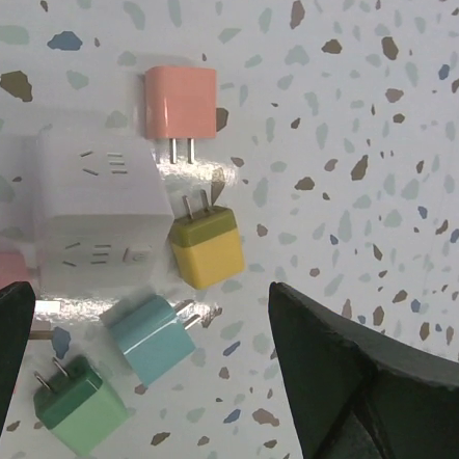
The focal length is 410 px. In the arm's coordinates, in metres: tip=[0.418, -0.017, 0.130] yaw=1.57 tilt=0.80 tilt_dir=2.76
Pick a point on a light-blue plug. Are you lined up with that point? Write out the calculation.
Light-blue plug: pixel (153, 338)
Going straight down, the gripper lands at: (114, 260)
Error right in the picture ≈ 0.034 m
Error up in the picture ≈ -0.060 m
Picture right, in the arm's axes = (cos(yaw), sin(yaw)) = (cos(1.57), sin(1.57)) = (0.001, 1.000)
Picture up, in the arm's axes = (-sin(yaw), cos(yaw)) = (-1.000, 0.001)
Move = error right · picture right + error up · picture up = 0.034 · (0.001, 1.000) + (-0.060) · (-1.000, 0.001) = (0.060, 0.034) m
Target = tip + move = (0.418, -0.017) + (0.060, 0.034) = (0.478, 0.017) m
Distance to move = √(0.060² + 0.034²) = 0.069 m
Lined up (within 0.02 m)? 0.069 ≥ 0.02, so no
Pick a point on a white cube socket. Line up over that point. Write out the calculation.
White cube socket: pixel (98, 204)
Going straight down, the gripper lands at: (114, 260)
Error right in the picture ≈ -0.010 m
Error up in the picture ≈ 0.028 m
Picture right, in the arm's axes = (cos(yaw), sin(yaw)) = (cos(1.57), sin(1.57)) = (0.001, 1.000)
Picture up, in the arm's axes = (-sin(yaw), cos(yaw)) = (-1.000, 0.001)
Move = error right · picture right + error up · picture up = -0.010 · (0.001, 1.000) + 0.028 · (-1.000, 0.001) = (-0.028, -0.010) m
Target = tip + move = (0.418, -0.017) + (-0.028, -0.010) = (0.390, -0.027) m
Distance to move = √((-0.028)² + (-0.010)²) = 0.030 m
Lined up before moving (within 0.02 m)? 0.030 ≥ 0.02, so no
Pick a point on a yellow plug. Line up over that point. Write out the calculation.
Yellow plug: pixel (207, 253)
Going straight down, the gripper lands at: (114, 260)
Error right in the picture ≈ 0.069 m
Error up in the picture ≈ -0.008 m
Picture right, in the arm's axes = (cos(yaw), sin(yaw)) = (cos(1.57), sin(1.57)) = (0.001, 1.000)
Picture up, in the arm's axes = (-sin(yaw), cos(yaw)) = (-1.000, 0.001)
Move = error right · picture right + error up · picture up = 0.069 · (0.001, 1.000) + (-0.008) · (-1.000, 0.001) = (0.008, 0.069) m
Target = tip + move = (0.418, -0.017) + (0.008, 0.069) = (0.426, 0.052) m
Distance to move = √(0.008² + 0.069²) = 0.069 m
Lined up before moving (within 0.02 m)? 0.069 ≥ 0.02, so no
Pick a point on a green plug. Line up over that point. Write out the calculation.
Green plug: pixel (80, 407)
Going straight down, the gripper lands at: (114, 260)
Error right in the picture ≈ -0.013 m
Error up in the picture ≈ -0.096 m
Picture right, in the arm's axes = (cos(yaw), sin(yaw)) = (cos(1.57), sin(1.57)) = (0.001, 1.000)
Picture up, in the arm's axes = (-sin(yaw), cos(yaw)) = (-1.000, 0.001)
Move = error right · picture right + error up · picture up = -0.013 · (0.001, 1.000) + (-0.096) · (-1.000, 0.001) = (0.096, -0.013) m
Target = tip + move = (0.418, -0.017) + (0.096, -0.013) = (0.514, -0.030) m
Distance to move = √(0.096² + (-0.013)²) = 0.097 m
Lined up before moving (within 0.02 m)? 0.097 ≥ 0.02, so no
